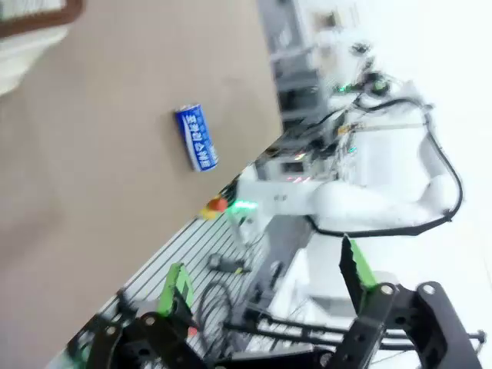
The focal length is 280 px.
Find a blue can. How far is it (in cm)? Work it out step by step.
Pixel: (197, 137)
Endpoints: (186, 107), (207, 171)
Apparent size = √((207 − 186)² + (171 − 107)²) = 67 px
True size ≈ 13.3 cm
Depth = focal length × true size / apparent size = 280 × 13.3 / 67 = 55.6 cm
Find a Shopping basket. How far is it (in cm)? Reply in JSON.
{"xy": [27, 46], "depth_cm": 14.6}
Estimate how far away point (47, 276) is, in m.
0.295
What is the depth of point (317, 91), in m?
2.643
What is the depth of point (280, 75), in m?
3.193
